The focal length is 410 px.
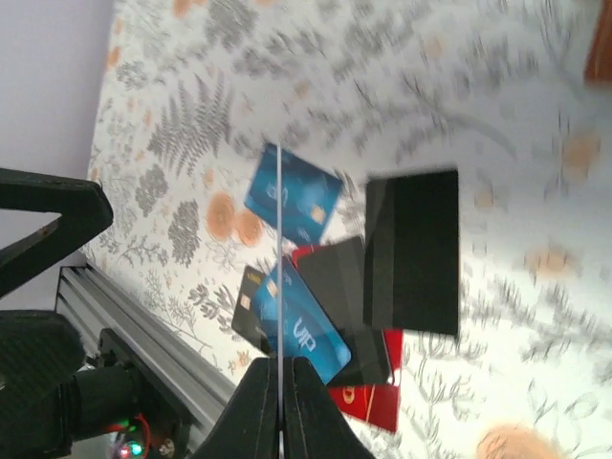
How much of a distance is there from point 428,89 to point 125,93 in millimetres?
421

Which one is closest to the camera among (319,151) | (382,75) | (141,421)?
(382,75)

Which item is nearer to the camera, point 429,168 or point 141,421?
point 429,168

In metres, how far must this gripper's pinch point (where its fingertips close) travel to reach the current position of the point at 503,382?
0.135

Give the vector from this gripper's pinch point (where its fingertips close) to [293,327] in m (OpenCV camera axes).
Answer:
(-0.004, 0.030, 0.177)

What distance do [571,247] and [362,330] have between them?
4.39 inches

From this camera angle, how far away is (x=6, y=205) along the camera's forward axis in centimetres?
11.7

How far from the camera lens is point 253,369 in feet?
0.273

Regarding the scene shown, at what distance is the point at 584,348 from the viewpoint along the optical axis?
0.169 metres

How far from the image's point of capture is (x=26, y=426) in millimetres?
295

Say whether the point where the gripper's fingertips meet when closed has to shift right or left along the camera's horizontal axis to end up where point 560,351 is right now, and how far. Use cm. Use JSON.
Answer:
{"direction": "right", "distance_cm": 10.9}

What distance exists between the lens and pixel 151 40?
467mm

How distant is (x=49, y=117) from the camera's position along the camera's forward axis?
0.559 metres

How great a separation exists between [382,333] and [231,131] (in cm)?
20.9

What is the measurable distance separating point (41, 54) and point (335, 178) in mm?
513

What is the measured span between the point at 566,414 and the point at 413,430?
0.072m

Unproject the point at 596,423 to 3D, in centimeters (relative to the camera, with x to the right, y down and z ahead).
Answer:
(11.2, 7.5, 16.4)

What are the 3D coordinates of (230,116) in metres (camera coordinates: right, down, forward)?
(-0.065, -0.097, 0.347)

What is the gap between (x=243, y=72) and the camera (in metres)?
0.339

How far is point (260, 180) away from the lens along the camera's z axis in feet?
1.024

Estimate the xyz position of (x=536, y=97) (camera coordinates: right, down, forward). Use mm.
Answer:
(102, -59, 188)

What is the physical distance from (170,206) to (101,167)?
0.208 m

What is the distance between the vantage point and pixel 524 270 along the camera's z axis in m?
0.186

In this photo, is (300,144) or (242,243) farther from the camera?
(242,243)

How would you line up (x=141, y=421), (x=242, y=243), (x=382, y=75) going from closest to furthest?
(x=382, y=75)
(x=242, y=243)
(x=141, y=421)

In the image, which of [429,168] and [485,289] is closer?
[485,289]

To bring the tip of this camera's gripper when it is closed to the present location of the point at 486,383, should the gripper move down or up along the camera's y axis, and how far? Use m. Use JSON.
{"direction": "down", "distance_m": 0.036}
